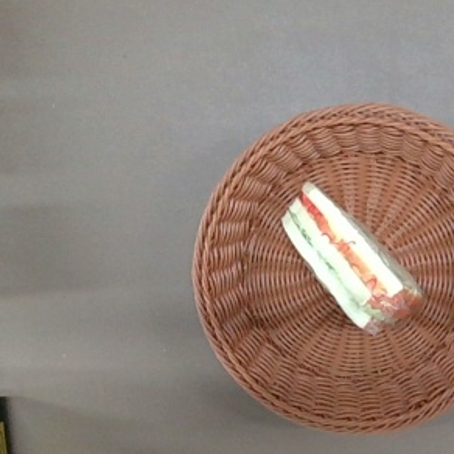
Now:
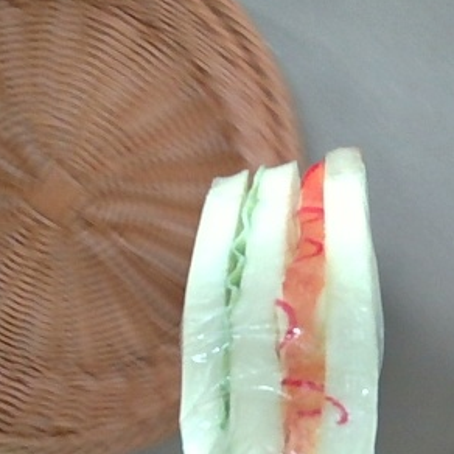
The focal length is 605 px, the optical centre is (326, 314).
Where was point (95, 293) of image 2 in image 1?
[396, 318]
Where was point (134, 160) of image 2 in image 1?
[393, 232]
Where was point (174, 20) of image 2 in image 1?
[397, 146]
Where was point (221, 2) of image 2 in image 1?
[435, 128]
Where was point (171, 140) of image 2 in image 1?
[411, 212]
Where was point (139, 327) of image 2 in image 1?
[428, 328]
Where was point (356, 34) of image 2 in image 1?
out of view
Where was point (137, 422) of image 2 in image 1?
out of view
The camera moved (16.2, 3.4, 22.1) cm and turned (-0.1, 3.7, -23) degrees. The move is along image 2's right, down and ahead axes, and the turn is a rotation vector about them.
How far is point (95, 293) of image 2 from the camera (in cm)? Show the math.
Same point in image 1: (396, 318)
Lens distortion: small
Corrected for the turn = (396, 318) rotated by (0.1, -3.7, 23) degrees = (351, 336)
Shift in x = 351 - 95 = 256 px
Pixels from centre = 351 - 326 = 25 px
Depth = (focal length * move right - pixels from centre * move ahead) / shift = (605 * 16.2 - 25 * 22.1) / 256 = (9801 - 552.5) / 256 = 9248.5 / 256 = 36.1 cm
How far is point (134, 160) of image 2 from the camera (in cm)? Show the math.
Same point in image 1: (393, 232)
Lens distortion: small
Corrected for the turn = (393, 232) rotated by (0.1, -3.7, 23) degrees = (381, 256)
Shift in x = 381 - 134 = 247 px
Pixels from centre = 381 - 326 = 55 px
Depth = (focal length * move right - pixels from centre * move ahead) / shift = (605 * 16.2 - 55 * 22.1) / 247 = (9801 - 1215.5) / 247 = 8585.5 / 247 = 34.8 cm
